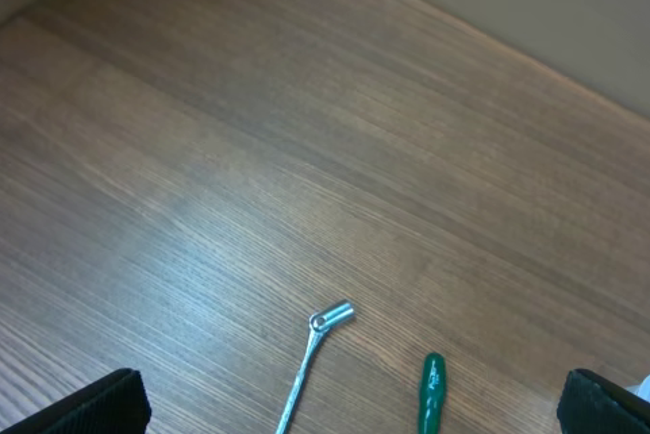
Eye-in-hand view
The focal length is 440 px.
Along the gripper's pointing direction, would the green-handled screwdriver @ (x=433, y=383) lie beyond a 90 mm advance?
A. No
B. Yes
B. Yes
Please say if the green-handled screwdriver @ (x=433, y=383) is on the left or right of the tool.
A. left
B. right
B. right
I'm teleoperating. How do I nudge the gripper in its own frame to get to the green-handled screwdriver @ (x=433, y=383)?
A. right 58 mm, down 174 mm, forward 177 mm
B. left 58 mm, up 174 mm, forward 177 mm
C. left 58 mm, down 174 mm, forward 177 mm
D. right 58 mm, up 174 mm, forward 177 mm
A. right 58 mm, down 174 mm, forward 177 mm
